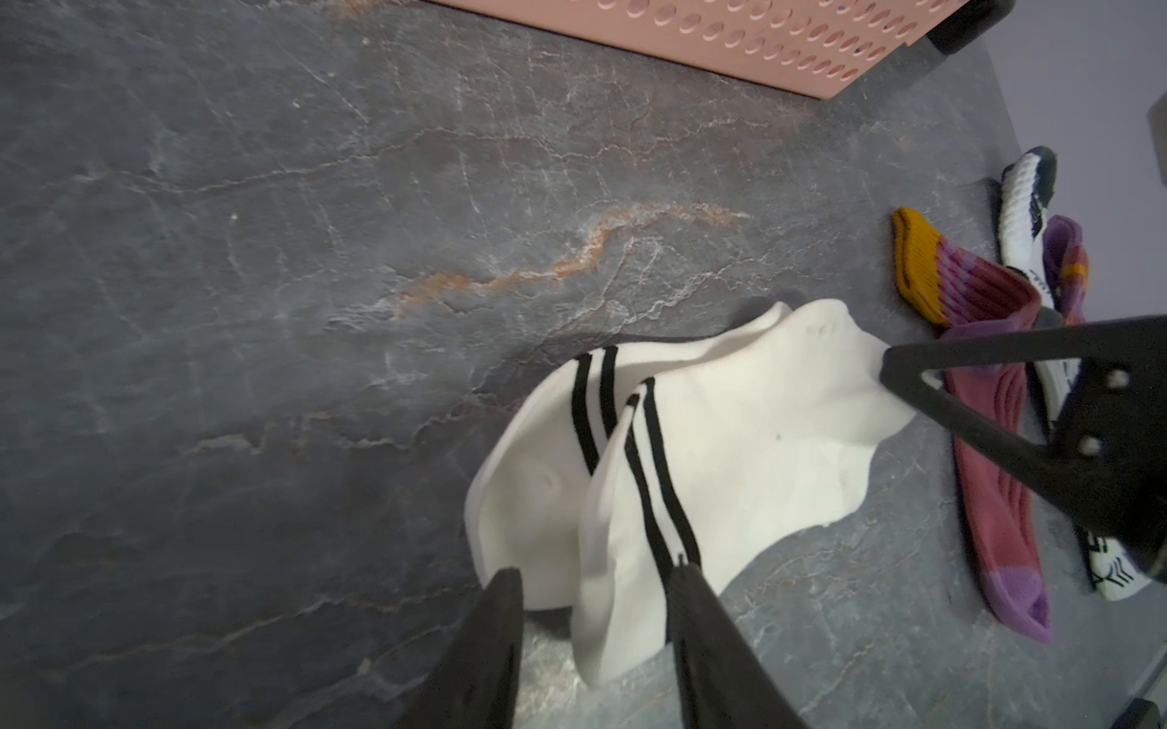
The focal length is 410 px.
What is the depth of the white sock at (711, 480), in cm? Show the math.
Physical size ≈ 8.2 cm
Edges: (643, 384), (761, 550)
Apparent size = √((761 − 643)² + (550 − 384)²) = 204 px
Depth = focal length × physical size ÷ apparent size = 410 × 8.2 ÷ 204 = 16.5 cm
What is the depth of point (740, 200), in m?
0.21
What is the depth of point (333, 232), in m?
0.12
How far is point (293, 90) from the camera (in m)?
0.12
